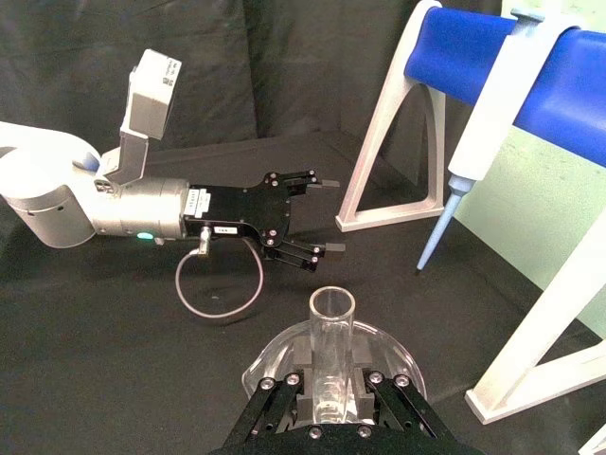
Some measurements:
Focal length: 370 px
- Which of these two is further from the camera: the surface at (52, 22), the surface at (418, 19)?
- The surface at (52, 22).
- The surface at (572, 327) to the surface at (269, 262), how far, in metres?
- 0.329 m.
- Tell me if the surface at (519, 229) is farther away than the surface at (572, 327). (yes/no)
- Yes.
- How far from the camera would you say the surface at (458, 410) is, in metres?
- 0.309 m.
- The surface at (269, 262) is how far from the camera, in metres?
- 0.455 m.
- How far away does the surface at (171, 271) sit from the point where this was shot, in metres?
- 0.440 m.
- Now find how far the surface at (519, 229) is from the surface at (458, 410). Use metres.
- 0.591 m.
